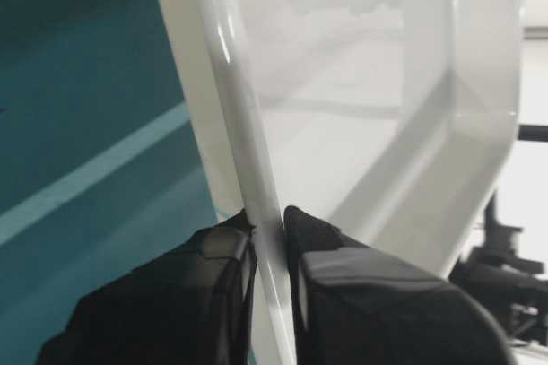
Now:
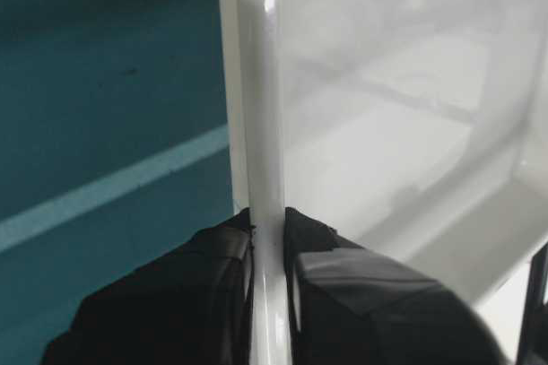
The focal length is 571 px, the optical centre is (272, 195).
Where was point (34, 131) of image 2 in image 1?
out of view
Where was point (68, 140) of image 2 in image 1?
out of view
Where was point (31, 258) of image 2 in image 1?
out of view
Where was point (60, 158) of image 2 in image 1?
out of view
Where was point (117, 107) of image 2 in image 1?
out of view
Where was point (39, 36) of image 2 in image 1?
out of view
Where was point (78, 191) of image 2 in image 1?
out of view
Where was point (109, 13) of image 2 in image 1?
out of view
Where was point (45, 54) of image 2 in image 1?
out of view
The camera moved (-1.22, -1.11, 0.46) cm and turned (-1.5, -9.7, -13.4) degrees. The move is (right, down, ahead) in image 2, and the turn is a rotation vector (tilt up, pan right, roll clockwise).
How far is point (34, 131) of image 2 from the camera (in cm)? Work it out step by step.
Same point in image 1: out of view, so can't triangulate
Estimated depth ≈ 22.5 cm
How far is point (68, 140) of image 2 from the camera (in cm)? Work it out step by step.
Same point in image 1: out of view, so can't triangulate
Estimated depth ≈ 23.5 cm
